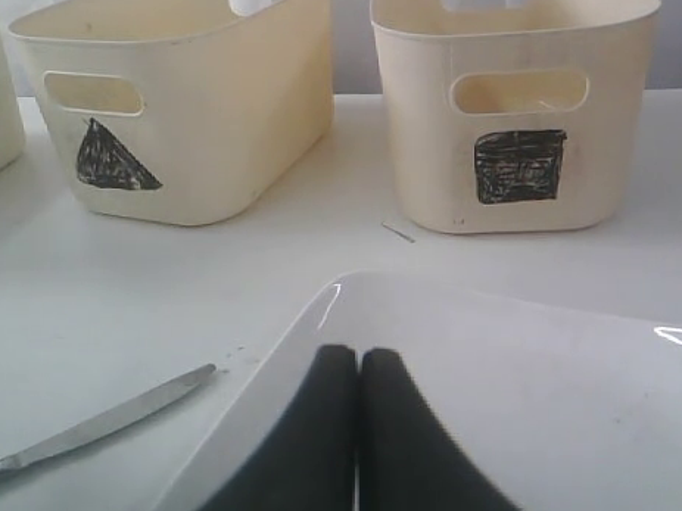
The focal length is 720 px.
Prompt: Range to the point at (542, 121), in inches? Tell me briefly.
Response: The point at (542, 121) has a depth from the camera of 16.1in.

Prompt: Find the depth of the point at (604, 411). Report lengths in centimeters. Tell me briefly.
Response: From the lens, the point at (604, 411) is about 34.5cm away.

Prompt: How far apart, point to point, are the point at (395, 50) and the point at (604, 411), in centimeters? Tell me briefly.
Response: The estimated distance from the point at (604, 411) to the point at (395, 50) is 21.6cm.

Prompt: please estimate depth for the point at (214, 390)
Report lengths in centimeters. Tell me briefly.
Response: The camera is separated from the point at (214, 390) by 38.7cm.

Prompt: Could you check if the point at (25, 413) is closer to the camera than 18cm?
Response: nope

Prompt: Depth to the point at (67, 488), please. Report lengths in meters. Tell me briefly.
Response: From the lens, the point at (67, 488) is about 0.345m away.

